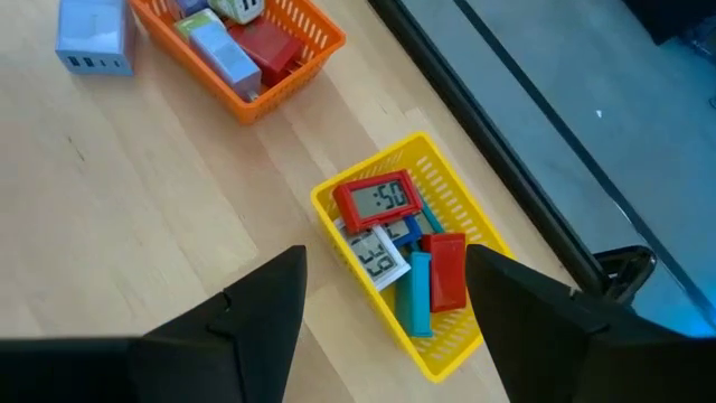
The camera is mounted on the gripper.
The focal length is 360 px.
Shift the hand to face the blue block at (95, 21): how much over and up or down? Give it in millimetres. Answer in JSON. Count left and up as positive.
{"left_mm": 212, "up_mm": 86}
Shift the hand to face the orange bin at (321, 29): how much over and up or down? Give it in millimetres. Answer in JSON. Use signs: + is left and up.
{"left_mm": 41, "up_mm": 83}
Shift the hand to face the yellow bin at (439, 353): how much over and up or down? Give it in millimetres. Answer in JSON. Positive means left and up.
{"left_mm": -48, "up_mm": -137}
